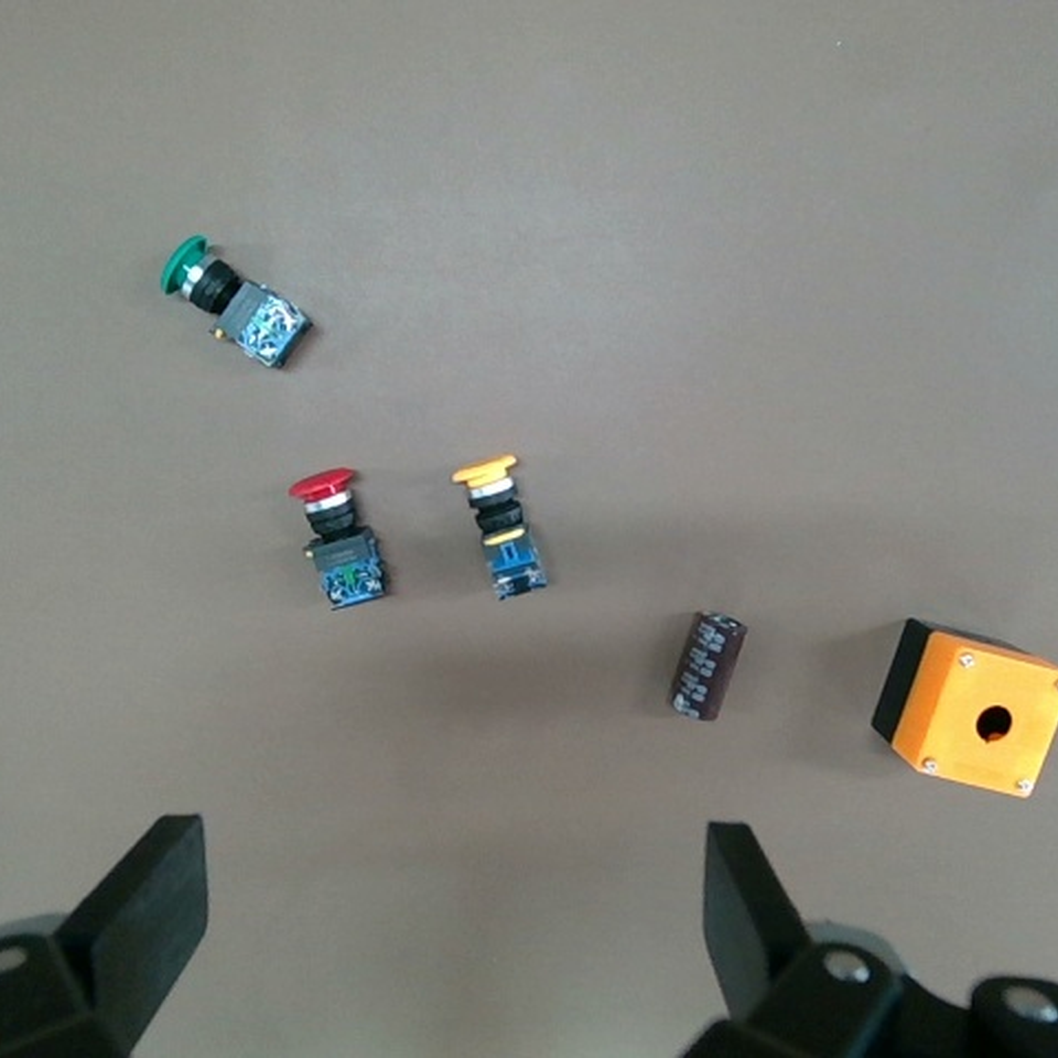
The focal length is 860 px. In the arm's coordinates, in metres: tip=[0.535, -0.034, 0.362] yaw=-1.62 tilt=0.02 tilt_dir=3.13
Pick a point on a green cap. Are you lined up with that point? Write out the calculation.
Green cap: pixel (188, 254)
Where the gripper would land: (494, 555)
Gap right in the image ≈ -0.165 m
Gap up in the image ≈ 0.170 m
Image right, in the arm's axes = (cos(yaw), sin(yaw)) = (cos(-1.62), sin(-1.62)) = (-0.049, -0.999)
Image up, in the arm's axes = (-sin(yaw), cos(yaw)) = (0.999, -0.049)
Move = gap right * image right + gap up * image up = -0.165 * (-0.049, -0.999) + 0.170 * (0.999, -0.049) = (0.178, 0.157) m
Goal = tip + move = (0.535, -0.034) + (0.178, 0.157) = (0.713, 0.123) m
Length of the move = sqrt(0.178^2 + 0.157^2) = 0.237 m
Lined up (within 0.02 m)? 0.237 >= 0.02, so no
